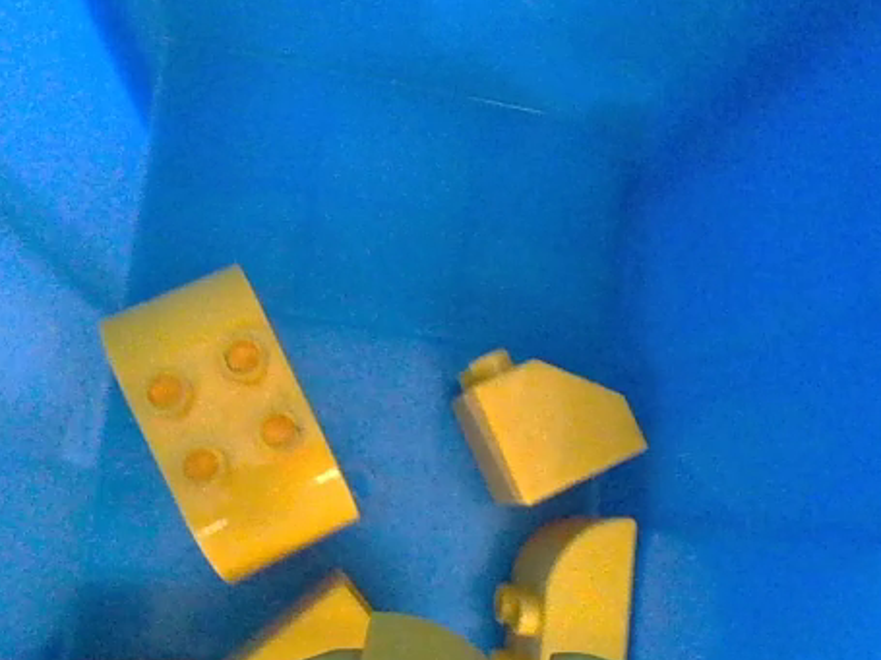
(1) To keep a tool well away from the long yellow lego at (562, 600), on which side of the yellow brick at (210, 388) should it wait, right or left in the image?
Solution: Left.
(2) Going sideways from the left border of the picture to the yellow brick at (210, 388), would the path cross the long yellow lego at (562, 600)'s horizontal position?
Solution: No.
(3) If the translucent blue plastic bin at (756, 190) must leave the photo by the nearest side, which way does it travel, left or right?
Solution: Right.
